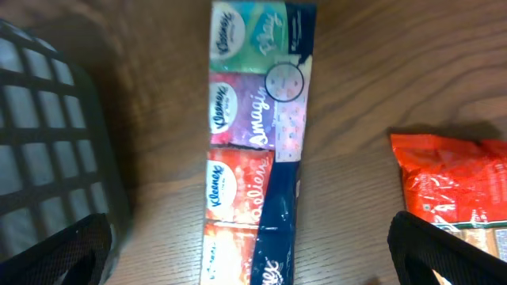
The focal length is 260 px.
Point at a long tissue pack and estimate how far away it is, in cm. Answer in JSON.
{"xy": [261, 32], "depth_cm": 17.8}
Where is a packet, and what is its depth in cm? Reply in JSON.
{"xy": [453, 169], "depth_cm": 19.1}
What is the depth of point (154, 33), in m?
0.243
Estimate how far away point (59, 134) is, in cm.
17.8
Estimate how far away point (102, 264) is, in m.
0.091
